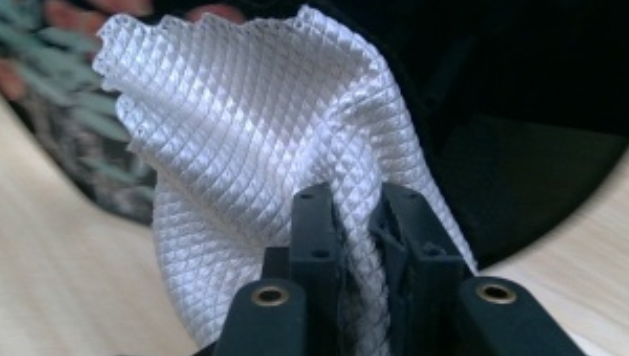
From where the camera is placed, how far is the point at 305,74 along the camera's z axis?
106mm

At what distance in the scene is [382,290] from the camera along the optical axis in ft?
0.294

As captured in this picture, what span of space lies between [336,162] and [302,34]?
2.9cm

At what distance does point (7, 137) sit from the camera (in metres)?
0.185

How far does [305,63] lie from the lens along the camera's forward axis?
105 millimetres

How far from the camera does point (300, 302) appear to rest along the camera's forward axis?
0.222 feet

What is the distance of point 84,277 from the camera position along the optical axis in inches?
5.91

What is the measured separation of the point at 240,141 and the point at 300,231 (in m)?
0.039

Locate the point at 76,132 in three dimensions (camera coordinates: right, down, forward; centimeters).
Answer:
(-7.5, -1.4, 14.3)

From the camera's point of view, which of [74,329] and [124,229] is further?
[124,229]

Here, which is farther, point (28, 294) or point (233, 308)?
point (28, 294)

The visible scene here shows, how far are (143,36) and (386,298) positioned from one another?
7.5cm

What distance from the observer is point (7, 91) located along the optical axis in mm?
142

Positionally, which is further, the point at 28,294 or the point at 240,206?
the point at 28,294

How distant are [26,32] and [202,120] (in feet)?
0.194

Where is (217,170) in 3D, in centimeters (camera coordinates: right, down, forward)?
(-2.3, -0.2, 11.0)

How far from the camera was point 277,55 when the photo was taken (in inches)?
4.12

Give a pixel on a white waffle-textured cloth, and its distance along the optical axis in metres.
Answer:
(271, 135), 0.115 metres
